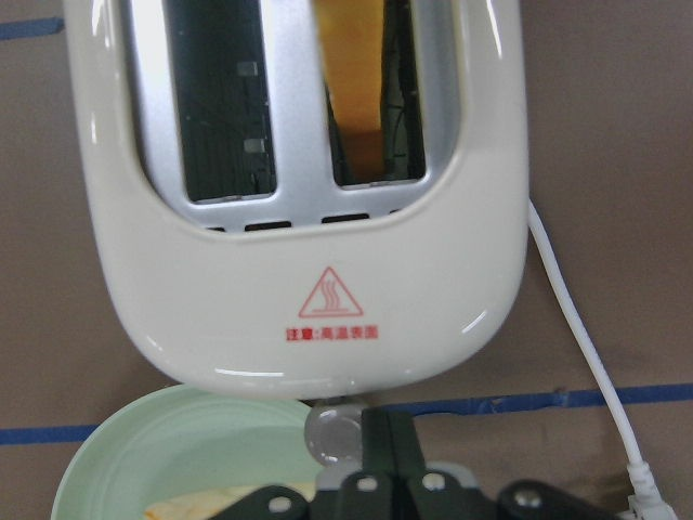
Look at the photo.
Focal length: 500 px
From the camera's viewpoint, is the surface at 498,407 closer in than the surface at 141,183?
No.
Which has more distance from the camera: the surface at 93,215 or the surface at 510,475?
The surface at 510,475.
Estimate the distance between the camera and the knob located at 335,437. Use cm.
15.2 cm.
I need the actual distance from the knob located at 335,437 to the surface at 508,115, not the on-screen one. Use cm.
10.6 cm.
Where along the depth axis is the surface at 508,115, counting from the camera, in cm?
13.4 cm.
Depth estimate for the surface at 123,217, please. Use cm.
13.8 cm.
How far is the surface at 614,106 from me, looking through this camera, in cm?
28.2 cm.
